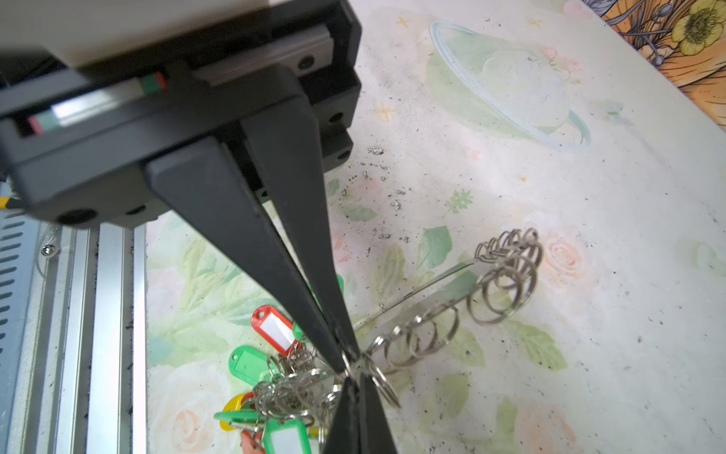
Q1. Can you see whether the point at [571, 238] or the point at [452, 350] is farther from the camera? Reply in plain English.
A1. Farther: the point at [571, 238]

Q2. Can you see whether the point at [191, 158] or the point at [592, 328] is farther from the camera? Reply in plain English.
A2. Farther: the point at [592, 328]

Q3. Can you see whether the point at [80, 411] or the point at [319, 193] is farther from the camera? Reply in plain English.
A3. Farther: the point at [80, 411]

Q4. The point at [320, 37] is how far from the camera? No need to be exact. Reply in plain English.
A4. Close to 85 millimetres.

Q5. Distance between the point at [592, 328] and the point at [452, 350] please
No need to be exact. Reply in plain English.
A5. Approximately 133 millimetres.

